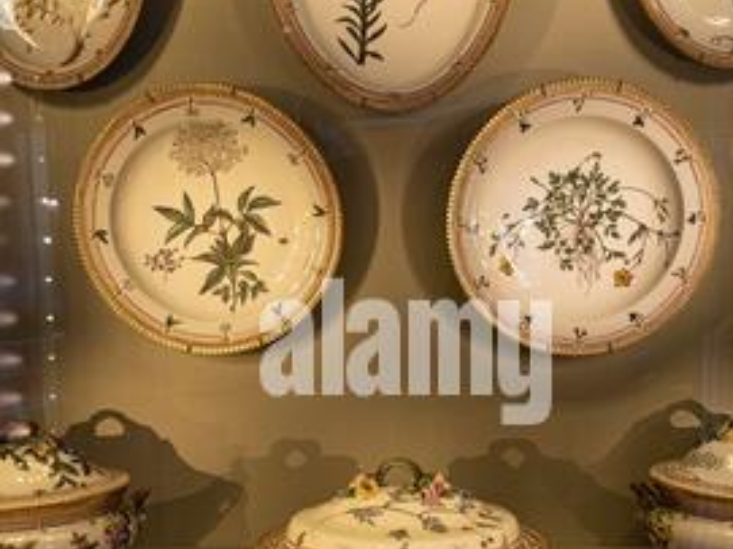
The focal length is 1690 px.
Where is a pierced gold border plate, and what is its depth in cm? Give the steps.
Position in the image: (680, 169)
Edges: (590, 352), (599, 79)
Span in the image = √((599 − 590)² + (352 − 79)²) = 273 px
Actual span ≈ 35.2 cm
Depth = focal length × actual span / span in the image = 1690 × 35.2 / 273 = 217.9 cm
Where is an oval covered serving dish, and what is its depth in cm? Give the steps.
Position in the image: (401, 547)
Edges: (258, 547), (545, 544)
Span in the image = √((545 − 258)² + (547 − 544)²) = 287 px
Actual span ≈ 32.9 cm
Depth = focal length × actual span / span in the image = 1690 × 32.9 / 287 = 193.7 cm
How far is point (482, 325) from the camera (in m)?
2.218
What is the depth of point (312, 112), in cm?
220.0
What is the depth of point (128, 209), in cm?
218.8
